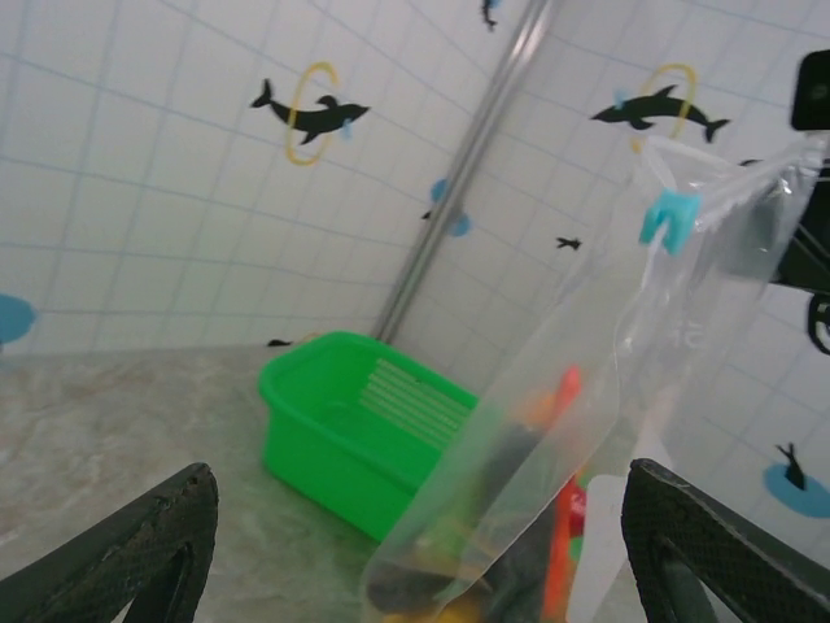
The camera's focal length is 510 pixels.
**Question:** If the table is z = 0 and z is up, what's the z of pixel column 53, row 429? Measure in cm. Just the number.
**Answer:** 0.0

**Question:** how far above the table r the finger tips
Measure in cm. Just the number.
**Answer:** 29.4

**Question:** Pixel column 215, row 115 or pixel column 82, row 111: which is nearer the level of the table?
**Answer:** pixel column 82, row 111

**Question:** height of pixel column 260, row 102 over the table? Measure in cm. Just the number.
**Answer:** 31.9

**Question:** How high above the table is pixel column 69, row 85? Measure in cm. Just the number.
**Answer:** 26.7

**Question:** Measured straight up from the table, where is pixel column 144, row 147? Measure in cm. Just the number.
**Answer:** 23.2

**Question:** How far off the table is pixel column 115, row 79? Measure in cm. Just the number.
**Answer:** 28.6

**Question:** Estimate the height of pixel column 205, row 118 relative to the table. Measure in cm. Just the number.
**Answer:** 28.1

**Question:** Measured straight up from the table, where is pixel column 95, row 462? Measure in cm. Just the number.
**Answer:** 0.0

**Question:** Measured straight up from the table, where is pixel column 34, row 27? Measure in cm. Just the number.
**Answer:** 30.2

